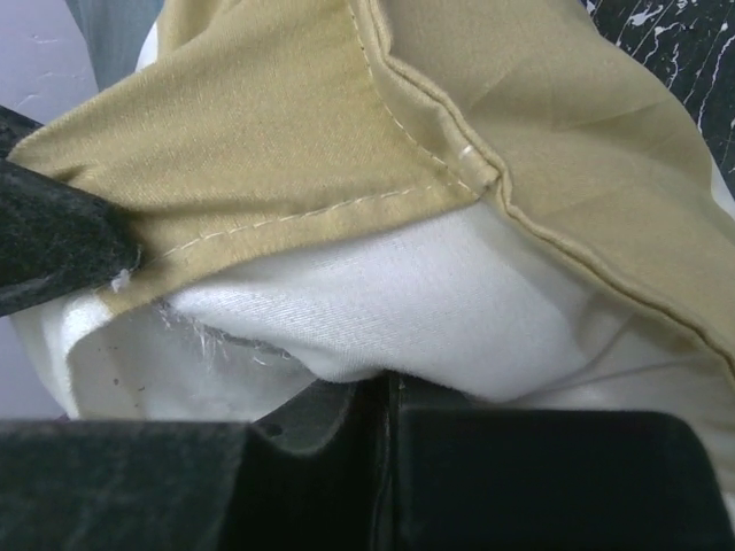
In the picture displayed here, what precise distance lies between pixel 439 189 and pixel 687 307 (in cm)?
5.8

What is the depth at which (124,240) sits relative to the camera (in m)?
0.09

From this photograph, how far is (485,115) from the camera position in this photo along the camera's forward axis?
0.365 ft

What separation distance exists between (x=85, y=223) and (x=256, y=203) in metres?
0.03

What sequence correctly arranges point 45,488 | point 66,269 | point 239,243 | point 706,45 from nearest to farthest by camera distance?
point 45,488, point 66,269, point 239,243, point 706,45

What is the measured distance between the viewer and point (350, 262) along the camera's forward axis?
103 millimetres

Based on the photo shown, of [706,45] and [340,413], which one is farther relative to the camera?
[706,45]

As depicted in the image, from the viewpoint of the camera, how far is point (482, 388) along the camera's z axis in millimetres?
107

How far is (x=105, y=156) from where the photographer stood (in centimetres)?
9.2

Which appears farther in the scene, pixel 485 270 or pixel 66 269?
pixel 485 270

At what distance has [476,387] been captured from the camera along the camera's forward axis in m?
0.11

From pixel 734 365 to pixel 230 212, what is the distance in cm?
10.9

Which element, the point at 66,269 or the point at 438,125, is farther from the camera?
the point at 438,125

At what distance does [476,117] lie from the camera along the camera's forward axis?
0.11 metres

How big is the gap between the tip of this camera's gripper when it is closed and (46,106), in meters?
0.59

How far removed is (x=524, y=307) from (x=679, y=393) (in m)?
0.04

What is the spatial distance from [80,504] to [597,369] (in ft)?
0.34

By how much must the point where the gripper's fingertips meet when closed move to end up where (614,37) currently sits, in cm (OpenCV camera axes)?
(17.1, -19.0, 19.1)

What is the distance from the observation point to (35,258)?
0.255ft

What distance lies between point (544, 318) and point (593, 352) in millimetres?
15

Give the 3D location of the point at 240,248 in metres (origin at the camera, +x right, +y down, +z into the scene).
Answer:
(-0.025, -0.005, 0.100)

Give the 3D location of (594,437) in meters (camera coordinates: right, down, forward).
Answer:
(0.015, 0.011, 0.032)

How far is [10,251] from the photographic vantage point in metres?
0.08

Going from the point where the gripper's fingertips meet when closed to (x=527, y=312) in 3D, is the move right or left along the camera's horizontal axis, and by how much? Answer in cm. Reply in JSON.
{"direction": "right", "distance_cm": 2.8}

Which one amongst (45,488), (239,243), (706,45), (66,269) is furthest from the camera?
(706,45)

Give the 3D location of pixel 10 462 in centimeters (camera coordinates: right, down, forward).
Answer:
(-2.3, 1.2, 3.4)

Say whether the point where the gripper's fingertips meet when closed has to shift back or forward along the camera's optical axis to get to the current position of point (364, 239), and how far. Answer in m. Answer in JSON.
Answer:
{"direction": "back", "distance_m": 0.045}
